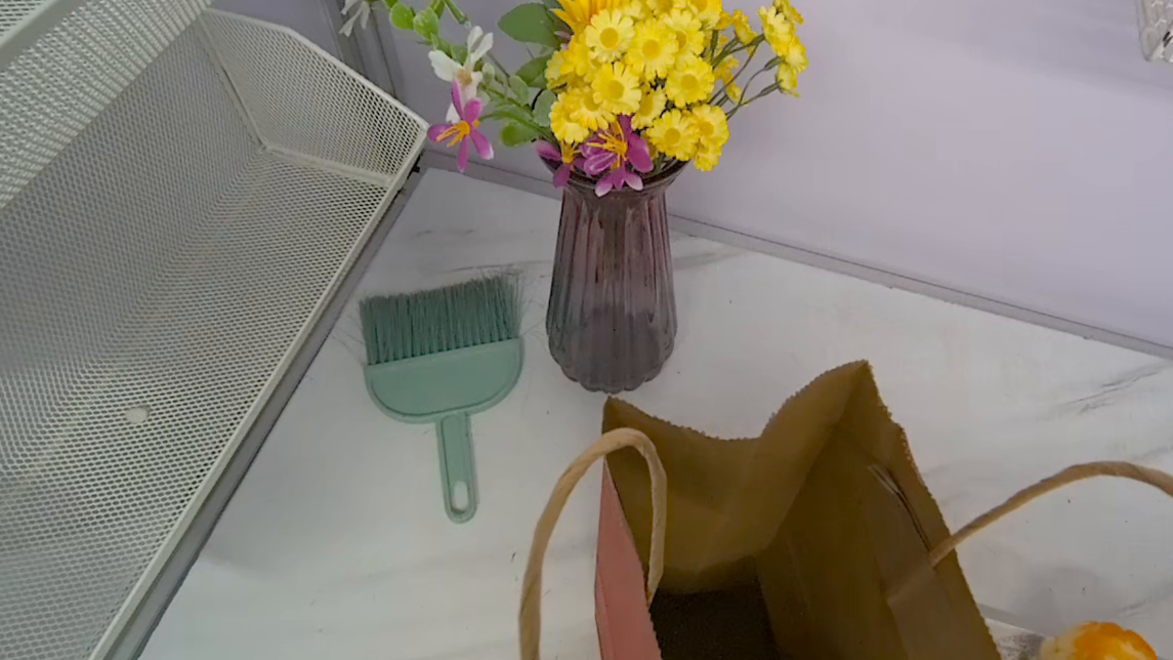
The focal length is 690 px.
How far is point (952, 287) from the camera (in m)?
0.636
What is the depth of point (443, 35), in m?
0.360
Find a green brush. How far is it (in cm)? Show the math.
Position in the image: (445, 344)
Edge pixels: (438, 289), (459, 522)
Size in the image = sqrt((459 - 438)^2 + (522 - 289)^2) = 234 px
Actual size ≈ 18.9 cm
Distance from the camera = focal length * actual size / size in the image = 690 * 18.9 / 234 = 55.7 cm
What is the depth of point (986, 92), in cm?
49.3
